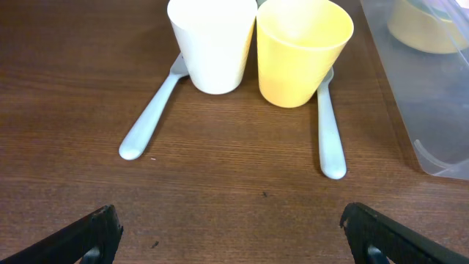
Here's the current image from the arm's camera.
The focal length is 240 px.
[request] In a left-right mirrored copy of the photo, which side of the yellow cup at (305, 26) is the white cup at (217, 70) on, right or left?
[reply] Right.
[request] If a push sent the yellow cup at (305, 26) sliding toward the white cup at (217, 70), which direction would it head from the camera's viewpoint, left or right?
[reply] Left.
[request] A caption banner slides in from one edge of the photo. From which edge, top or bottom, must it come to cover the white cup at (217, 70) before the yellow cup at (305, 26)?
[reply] Bottom.
